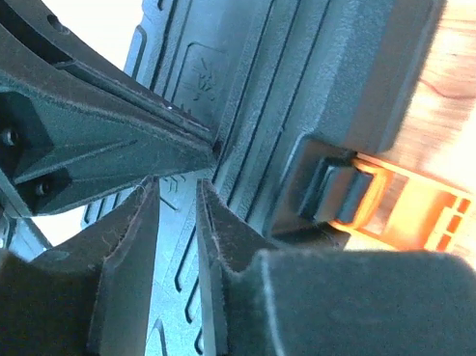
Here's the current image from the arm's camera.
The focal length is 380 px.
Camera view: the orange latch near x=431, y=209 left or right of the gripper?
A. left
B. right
B
